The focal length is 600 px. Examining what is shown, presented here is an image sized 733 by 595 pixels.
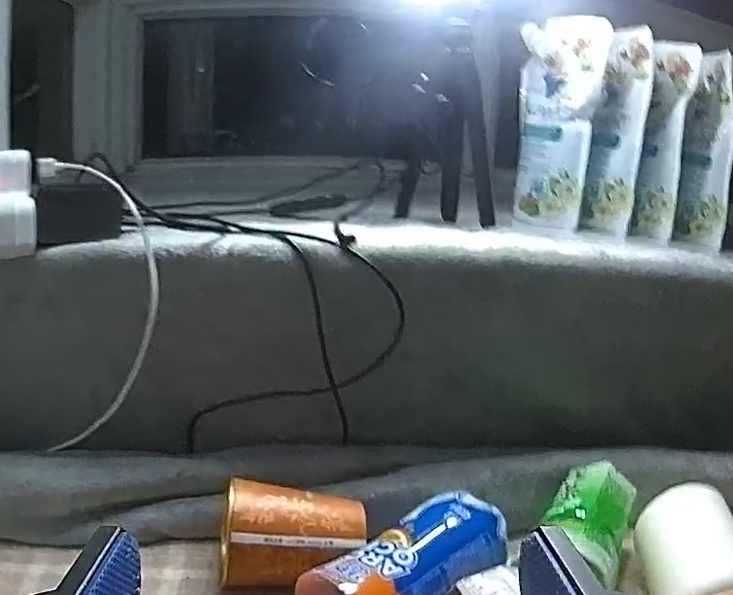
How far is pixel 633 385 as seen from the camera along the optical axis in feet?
1.43

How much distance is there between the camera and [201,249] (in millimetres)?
379

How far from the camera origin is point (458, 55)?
1.517 feet

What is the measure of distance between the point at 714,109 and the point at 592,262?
0.34m

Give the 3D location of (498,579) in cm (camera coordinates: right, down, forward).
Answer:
(6.5, 13.2, 25.6)

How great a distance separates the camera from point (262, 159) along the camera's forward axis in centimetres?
113.3

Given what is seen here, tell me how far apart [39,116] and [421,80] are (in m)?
0.81

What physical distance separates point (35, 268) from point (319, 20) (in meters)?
0.89

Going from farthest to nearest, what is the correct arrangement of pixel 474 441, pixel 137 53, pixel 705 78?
pixel 137 53
pixel 705 78
pixel 474 441

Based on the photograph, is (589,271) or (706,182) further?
(706,182)

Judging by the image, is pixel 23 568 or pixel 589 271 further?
pixel 589 271

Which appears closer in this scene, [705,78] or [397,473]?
[397,473]

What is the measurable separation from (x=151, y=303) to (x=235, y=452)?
0.395 ft

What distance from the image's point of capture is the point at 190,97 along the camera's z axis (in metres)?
1.09

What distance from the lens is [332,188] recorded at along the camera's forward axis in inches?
44.46

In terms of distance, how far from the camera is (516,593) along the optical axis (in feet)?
0.81

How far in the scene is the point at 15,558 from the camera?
33.0cm

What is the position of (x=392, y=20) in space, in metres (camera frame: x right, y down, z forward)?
(0.056, -0.545, 1.087)

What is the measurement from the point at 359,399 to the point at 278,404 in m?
0.06

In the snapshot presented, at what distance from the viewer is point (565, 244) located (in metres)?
0.43

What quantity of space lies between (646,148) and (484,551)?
470 millimetres

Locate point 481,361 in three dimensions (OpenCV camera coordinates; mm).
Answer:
(81, 44, 416)

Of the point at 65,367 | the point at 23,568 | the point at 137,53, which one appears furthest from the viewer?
the point at 137,53
